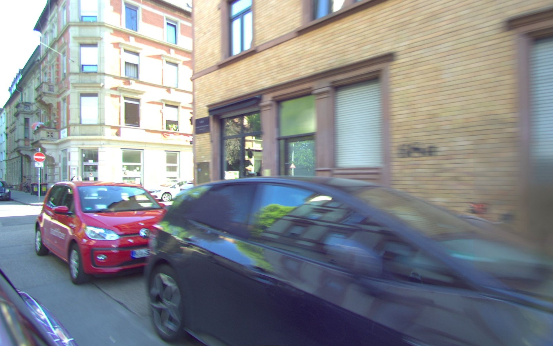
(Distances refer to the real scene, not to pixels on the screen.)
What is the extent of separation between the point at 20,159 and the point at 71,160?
20759 mm

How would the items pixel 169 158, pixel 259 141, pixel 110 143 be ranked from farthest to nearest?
pixel 169 158, pixel 110 143, pixel 259 141

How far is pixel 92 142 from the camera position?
20036 mm

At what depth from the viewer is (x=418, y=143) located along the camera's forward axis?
17.1 ft

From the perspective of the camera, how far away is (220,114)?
29.8 ft

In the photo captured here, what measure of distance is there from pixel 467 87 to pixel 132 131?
2158 cm

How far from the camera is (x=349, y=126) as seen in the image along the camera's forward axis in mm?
6311

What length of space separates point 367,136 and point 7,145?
52.7m

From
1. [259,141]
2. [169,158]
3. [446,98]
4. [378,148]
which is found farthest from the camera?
[169,158]

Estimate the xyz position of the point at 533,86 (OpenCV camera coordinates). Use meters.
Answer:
(3.81, -1.21, 4.18)

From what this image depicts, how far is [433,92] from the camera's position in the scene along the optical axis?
512 centimetres

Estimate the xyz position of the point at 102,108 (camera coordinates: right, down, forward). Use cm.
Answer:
(-1187, -432, 2015)

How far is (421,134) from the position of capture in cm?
520

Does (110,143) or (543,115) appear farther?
(110,143)

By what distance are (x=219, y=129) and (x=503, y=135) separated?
7193 mm

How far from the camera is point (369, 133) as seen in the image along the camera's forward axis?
601cm

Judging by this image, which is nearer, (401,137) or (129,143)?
(401,137)

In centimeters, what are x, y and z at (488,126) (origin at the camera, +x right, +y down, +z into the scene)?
(342, -70, 455)

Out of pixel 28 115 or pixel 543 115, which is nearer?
pixel 543 115

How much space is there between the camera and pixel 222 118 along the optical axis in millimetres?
9200

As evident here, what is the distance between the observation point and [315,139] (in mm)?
6921

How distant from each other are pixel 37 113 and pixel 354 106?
3250cm

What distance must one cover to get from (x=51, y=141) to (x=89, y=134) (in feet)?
15.4
